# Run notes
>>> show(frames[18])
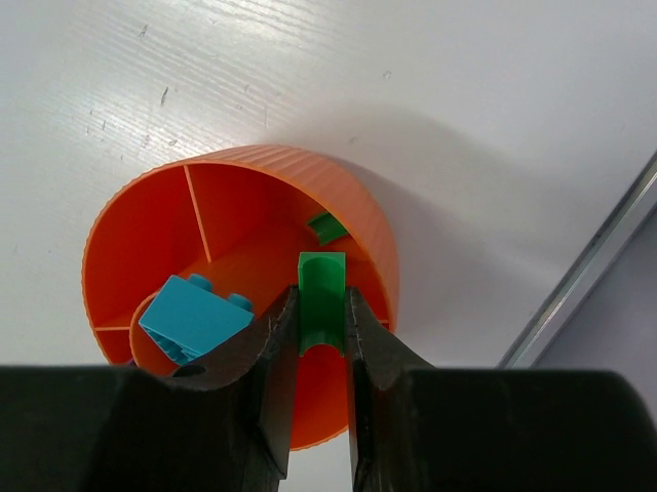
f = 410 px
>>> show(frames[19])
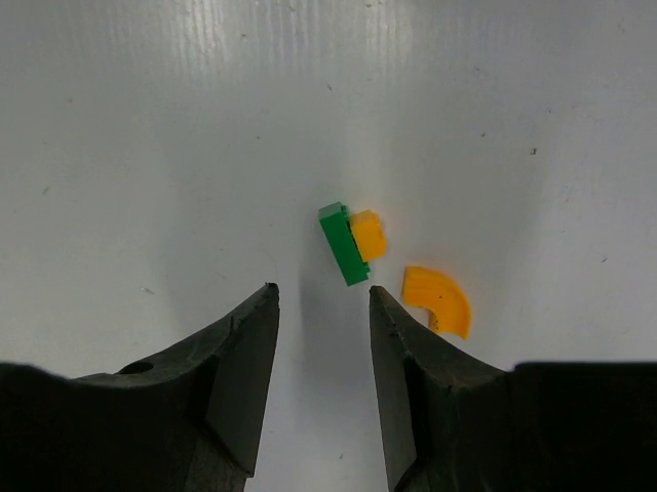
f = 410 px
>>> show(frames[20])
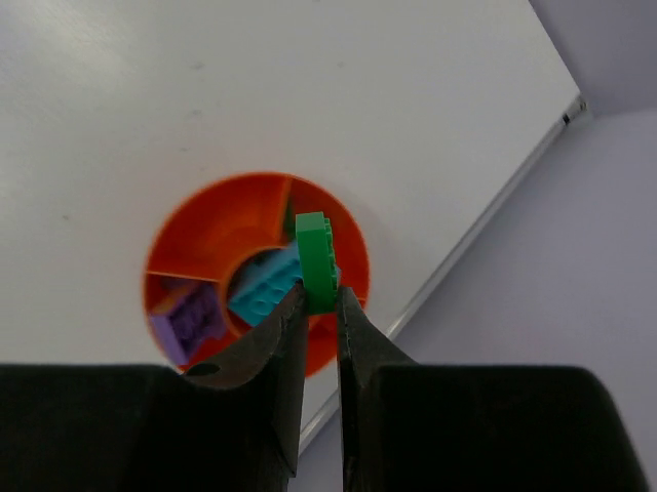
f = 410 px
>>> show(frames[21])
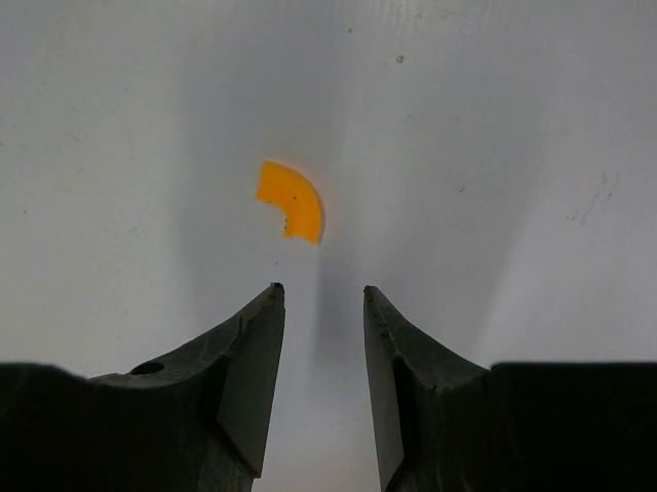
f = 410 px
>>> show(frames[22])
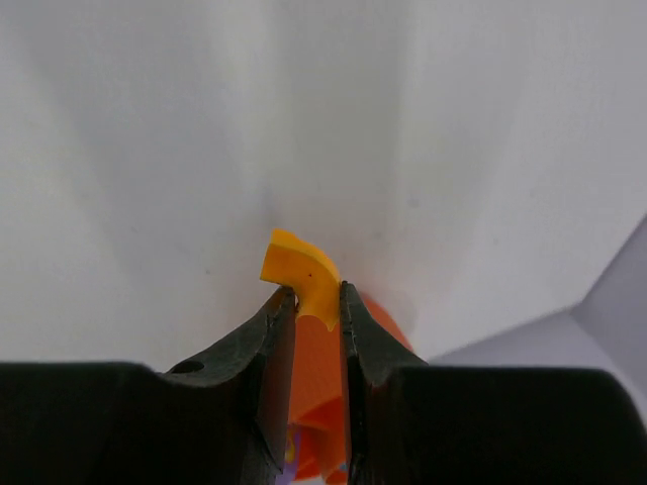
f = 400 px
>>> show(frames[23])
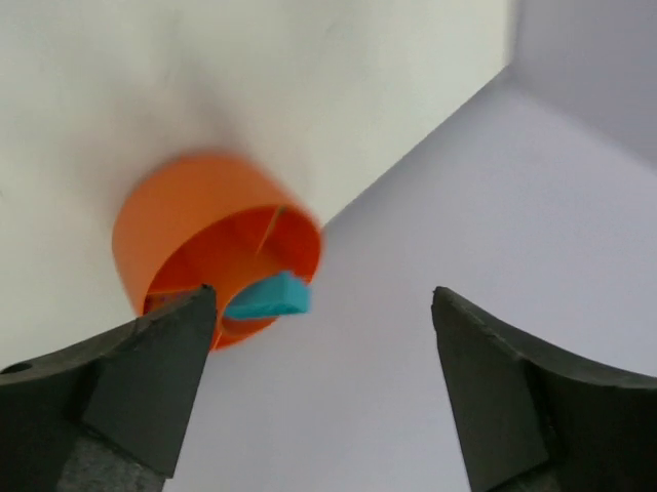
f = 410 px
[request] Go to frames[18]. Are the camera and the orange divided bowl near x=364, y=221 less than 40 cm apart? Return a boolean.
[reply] True
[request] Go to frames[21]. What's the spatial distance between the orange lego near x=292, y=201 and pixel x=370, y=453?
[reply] 18.9 cm
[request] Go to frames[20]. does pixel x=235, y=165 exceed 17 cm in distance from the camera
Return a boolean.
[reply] True
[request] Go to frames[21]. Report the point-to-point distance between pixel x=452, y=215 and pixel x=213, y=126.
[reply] 11.5 cm
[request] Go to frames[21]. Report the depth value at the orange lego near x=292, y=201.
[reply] 18.2 cm
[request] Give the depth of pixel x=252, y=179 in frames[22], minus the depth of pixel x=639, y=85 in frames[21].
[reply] 5.5 cm
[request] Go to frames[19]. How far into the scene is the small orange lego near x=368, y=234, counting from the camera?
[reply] 16.2 cm
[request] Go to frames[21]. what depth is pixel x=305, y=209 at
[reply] 18.4 cm
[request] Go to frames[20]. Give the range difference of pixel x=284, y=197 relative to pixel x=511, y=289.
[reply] -12.8 cm
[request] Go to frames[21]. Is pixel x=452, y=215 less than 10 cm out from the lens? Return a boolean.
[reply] False
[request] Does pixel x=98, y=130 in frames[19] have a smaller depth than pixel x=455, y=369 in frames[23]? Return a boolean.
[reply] False
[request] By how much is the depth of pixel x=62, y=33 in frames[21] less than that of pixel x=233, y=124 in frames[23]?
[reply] 15.9 cm
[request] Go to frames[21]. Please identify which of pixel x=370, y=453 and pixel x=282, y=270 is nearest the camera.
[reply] Pixel x=282, y=270
